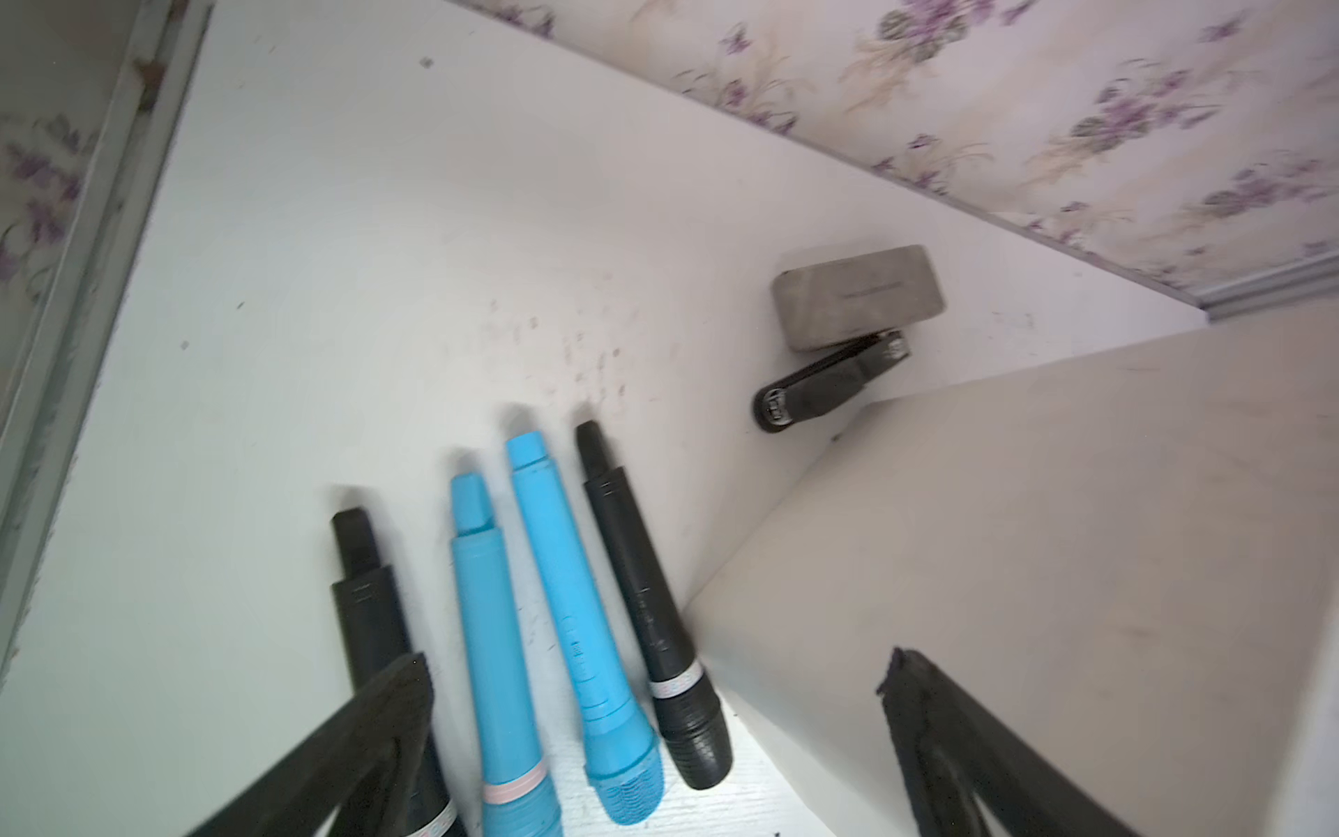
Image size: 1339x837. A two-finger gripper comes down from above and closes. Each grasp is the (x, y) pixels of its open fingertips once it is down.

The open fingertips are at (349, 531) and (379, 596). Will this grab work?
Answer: No

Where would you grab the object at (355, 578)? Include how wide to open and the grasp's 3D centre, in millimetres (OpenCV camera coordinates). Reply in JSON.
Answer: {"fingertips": [[321, 599], [417, 566]], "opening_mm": 52, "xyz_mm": [-176, 96, 284]}

